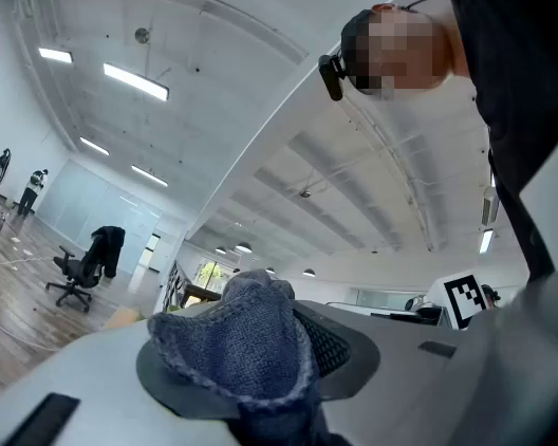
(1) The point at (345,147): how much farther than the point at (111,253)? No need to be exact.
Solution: 5ft
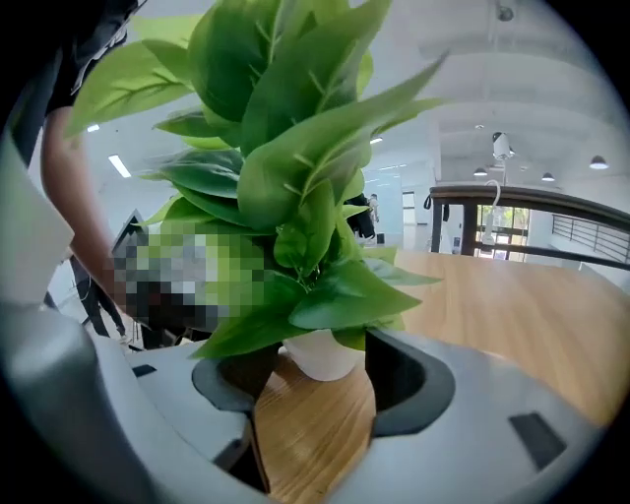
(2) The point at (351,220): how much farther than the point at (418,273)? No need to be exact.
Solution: 5ft
